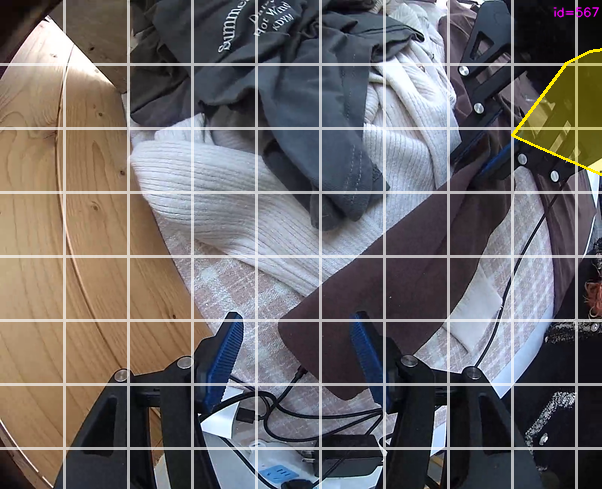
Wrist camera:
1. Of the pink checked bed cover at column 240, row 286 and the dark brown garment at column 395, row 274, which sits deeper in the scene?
The pink checked bed cover is the more distant one.
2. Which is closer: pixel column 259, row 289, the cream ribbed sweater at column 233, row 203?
The cream ribbed sweater at column 233, row 203, I think.
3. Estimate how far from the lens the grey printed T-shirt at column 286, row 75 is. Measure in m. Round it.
I'd estimate 0.12 metres.
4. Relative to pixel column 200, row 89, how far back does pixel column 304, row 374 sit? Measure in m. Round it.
It's 0.06 metres farther away.
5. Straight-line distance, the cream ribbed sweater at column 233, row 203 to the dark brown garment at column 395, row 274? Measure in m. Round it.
About 0.11 metres.
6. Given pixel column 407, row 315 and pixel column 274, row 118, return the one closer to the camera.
The nearer one is pixel column 274, row 118.
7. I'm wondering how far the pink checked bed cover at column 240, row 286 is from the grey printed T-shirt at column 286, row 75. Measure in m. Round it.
Around 0.16 metres.
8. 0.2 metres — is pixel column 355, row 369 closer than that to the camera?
Yes
